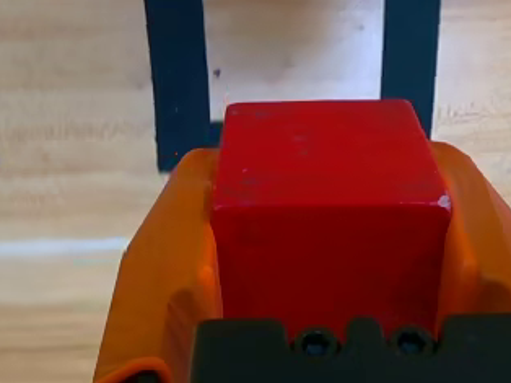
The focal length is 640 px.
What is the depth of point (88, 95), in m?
0.229
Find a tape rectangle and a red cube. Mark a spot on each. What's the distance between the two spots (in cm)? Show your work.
Tape rectangle: at (285, 7), depth ≈ 22.0 cm
Red cube: at (327, 209), depth ≈ 10.9 cm
Difference across the image ≈ 5.7 cm
Depth difference = 22.0 - 10.9 = 11.1 cm
Total distance = √(difference across the image² + depth difference²) = √(5.7² + 11.1²) = 12.5 cm
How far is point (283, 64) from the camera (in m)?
0.228
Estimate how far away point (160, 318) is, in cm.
9.4
